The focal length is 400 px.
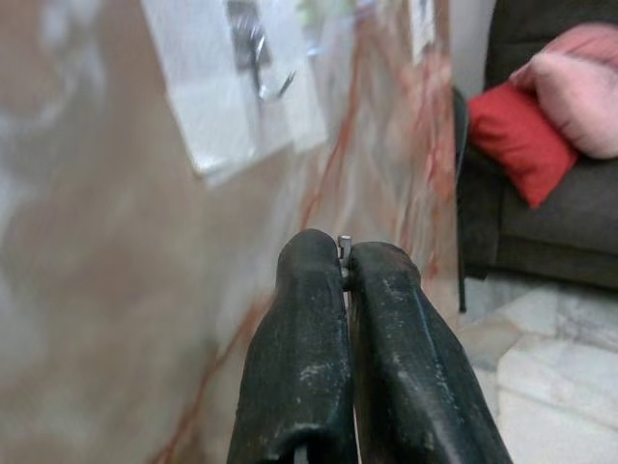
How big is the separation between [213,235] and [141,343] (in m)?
0.043

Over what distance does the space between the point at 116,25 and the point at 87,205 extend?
0.048 meters

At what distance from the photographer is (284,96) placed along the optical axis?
17.0 cm

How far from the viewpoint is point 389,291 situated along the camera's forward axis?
0.069 meters

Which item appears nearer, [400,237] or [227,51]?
[227,51]

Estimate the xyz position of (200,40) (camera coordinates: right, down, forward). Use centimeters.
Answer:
(-3.6, -6.3, 12.7)

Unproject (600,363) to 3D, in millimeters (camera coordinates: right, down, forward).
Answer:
(739, 332, 991)

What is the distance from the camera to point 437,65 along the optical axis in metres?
0.440

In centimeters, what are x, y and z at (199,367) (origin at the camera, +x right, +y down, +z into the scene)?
(-3.9, 4.6, 13.4)

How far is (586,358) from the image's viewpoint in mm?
1011

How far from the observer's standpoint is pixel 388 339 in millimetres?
60

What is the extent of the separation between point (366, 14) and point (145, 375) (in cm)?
23.9

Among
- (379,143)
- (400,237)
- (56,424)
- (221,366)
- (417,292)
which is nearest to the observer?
(417,292)

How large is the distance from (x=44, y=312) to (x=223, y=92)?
3.48 inches

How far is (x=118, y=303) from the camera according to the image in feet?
0.349

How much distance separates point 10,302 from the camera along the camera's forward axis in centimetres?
8.4

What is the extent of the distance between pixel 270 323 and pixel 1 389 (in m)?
0.065

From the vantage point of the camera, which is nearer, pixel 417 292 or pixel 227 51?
pixel 417 292

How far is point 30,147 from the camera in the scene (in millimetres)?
86

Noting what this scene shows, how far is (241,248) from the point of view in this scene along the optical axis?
5.97 inches

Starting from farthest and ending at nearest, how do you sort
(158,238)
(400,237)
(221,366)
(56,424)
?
1. (400,237)
2. (221,366)
3. (158,238)
4. (56,424)

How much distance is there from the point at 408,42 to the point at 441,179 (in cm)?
20.0

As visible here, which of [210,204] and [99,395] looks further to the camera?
[210,204]
